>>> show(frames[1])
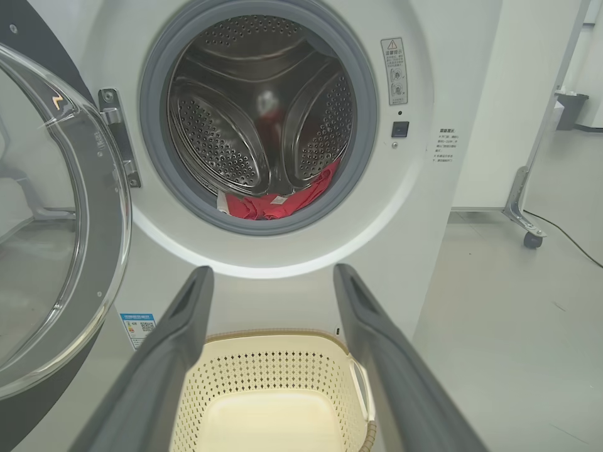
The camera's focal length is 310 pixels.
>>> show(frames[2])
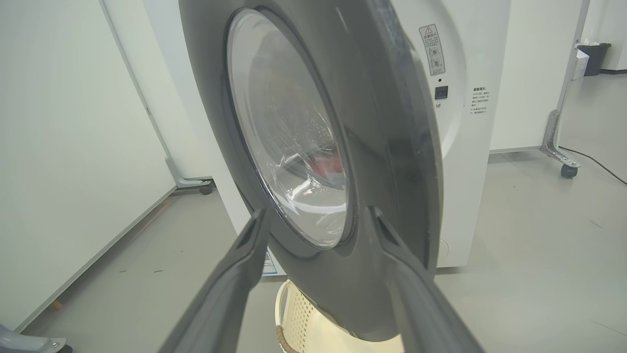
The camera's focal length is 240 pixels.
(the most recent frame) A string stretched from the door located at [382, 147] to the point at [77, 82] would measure 119.4 cm.
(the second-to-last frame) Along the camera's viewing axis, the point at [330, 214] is 49.1 cm out.
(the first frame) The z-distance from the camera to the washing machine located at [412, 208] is 47.6 cm.
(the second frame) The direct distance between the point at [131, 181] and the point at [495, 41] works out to 131.5 cm.
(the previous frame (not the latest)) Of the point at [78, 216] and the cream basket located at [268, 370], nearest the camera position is the point at [78, 216].
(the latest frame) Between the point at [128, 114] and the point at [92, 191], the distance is 38.4 cm.
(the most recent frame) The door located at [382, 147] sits 12.0 cm from the camera.
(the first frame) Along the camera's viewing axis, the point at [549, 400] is 58.3 cm out.
